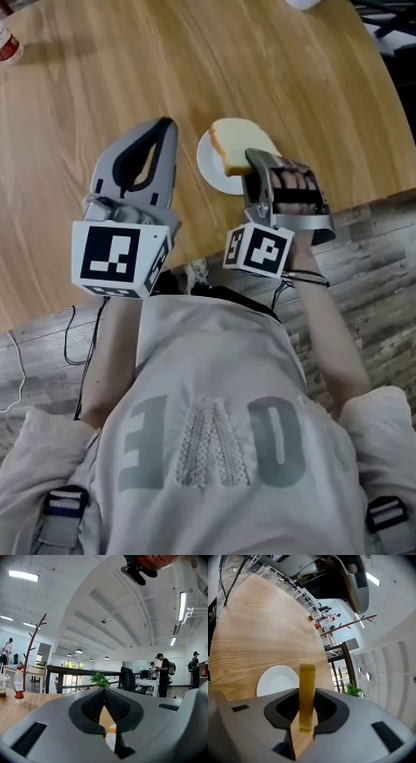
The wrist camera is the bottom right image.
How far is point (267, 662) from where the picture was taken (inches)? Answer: 6.3 in or so.
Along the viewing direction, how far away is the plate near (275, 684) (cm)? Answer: Around 16.2 cm.
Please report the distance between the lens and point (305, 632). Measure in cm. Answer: Maybe 43.4 cm.
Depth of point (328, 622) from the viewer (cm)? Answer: The camera is 52.0 cm from point (328, 622).
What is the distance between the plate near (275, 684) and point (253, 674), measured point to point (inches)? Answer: Approximately 2.8 in.
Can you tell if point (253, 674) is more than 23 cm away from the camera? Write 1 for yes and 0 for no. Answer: 0
